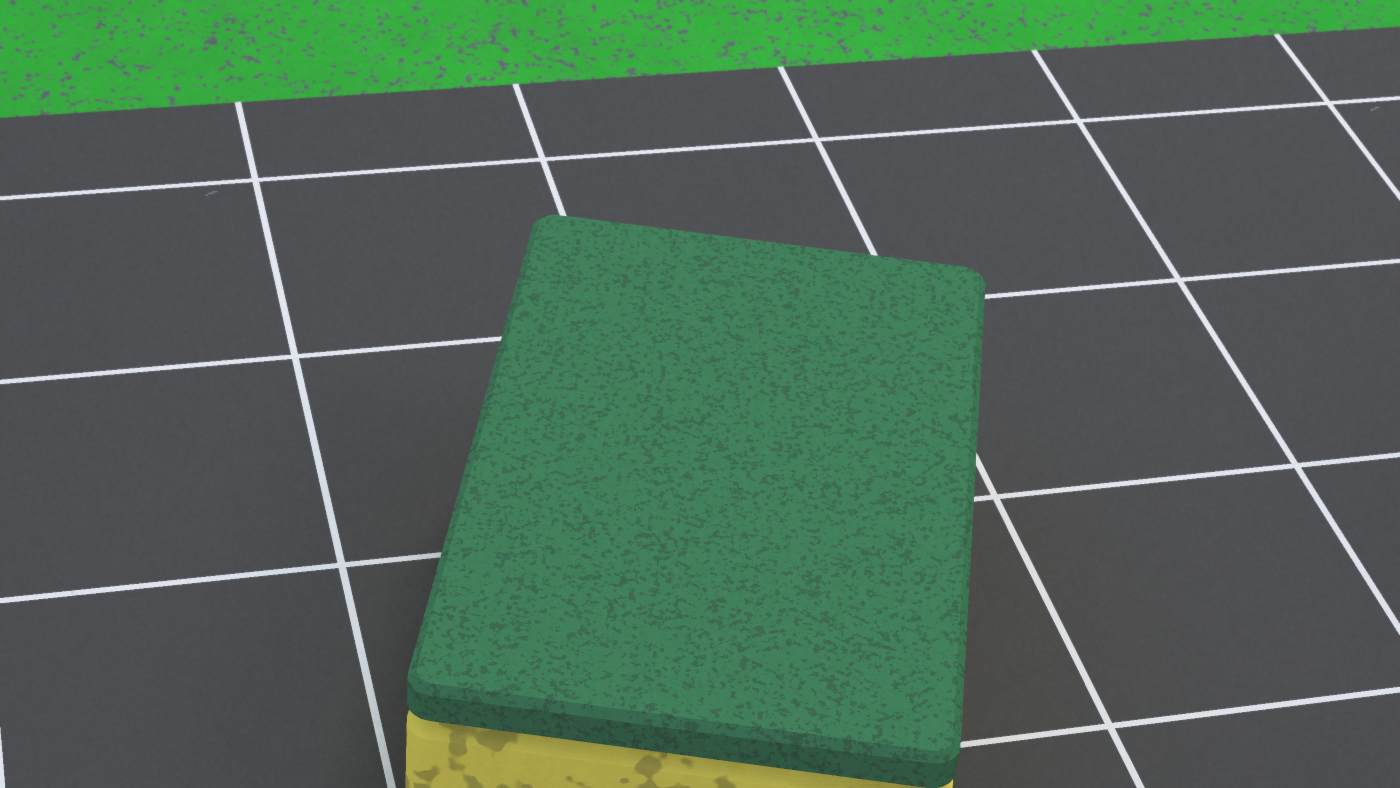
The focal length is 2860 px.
How far into the scene is the sponge @ x=709, y=523, counting from the camera (cm)? Roughly is fine.
The depth of the sponge @ x=709, y=523 is 35cm.
How far into the scene is point x=819, y=622, counting from the camera (cm)? Roughly is fine.
The depth of point x=819, y=622 is 34cm.
How far into the scene is point x=981, y=107, counting from the camera (cm)? Roughly is fine.
The depth of point x=981, y=107 is 51cm.
How far into the scene is point x=574, y=365, counting from the camera (cm)? Roughly is fine.
The depth of point x=574, y=365 is 38cm.
How far into the scene is point x=622, y=657, counting from the camera (cm)? Roughly is fine.
The depth of point x=622, y=657 is 33cm.
How far into the scene is point x=121, y=206, counting from the camera (cm)? Roughly is fine.
The depth of point x=121, y=206 is 46cm.
From this vantage point, how far off is point x=756, y=475 (cm)? Roughly is fine.
The depth of point x=756, y=475 is 36cm.
